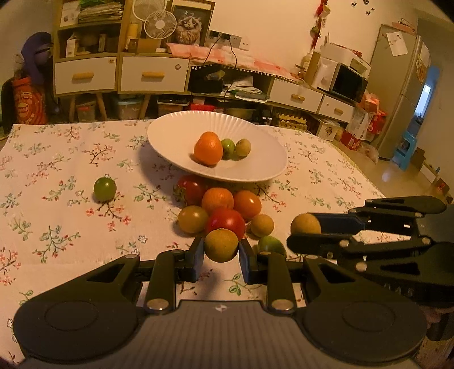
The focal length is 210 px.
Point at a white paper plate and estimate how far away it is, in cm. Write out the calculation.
Position in the image: (174, 133)
Opposite edges: (147, 130), (287, 162)
Apparent size = √((287 − 147)² + (162 − 130)²) = 144 px
True size ≈ 20.5 cm
Depth = focal length × true size ÷ apparent size = 210 × 20.5 ÷ 144 = 29.9 cm
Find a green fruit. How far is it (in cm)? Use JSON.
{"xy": [104, 188], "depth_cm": 20.9}
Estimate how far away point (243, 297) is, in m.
0.17
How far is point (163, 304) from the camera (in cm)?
6.0
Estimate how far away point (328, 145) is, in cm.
51.1
